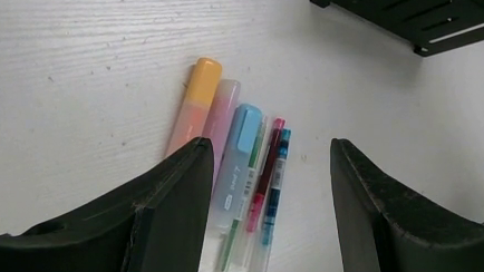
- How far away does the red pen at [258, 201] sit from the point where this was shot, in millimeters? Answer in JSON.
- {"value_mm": 401}
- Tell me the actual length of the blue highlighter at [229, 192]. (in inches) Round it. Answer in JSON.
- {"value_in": 4}
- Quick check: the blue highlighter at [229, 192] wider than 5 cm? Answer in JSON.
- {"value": false}
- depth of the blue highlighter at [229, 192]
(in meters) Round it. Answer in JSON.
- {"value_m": 0.38}
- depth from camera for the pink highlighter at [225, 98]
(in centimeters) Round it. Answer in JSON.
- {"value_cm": 39}
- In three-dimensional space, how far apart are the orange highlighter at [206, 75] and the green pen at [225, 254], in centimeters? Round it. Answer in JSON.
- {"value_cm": 16}
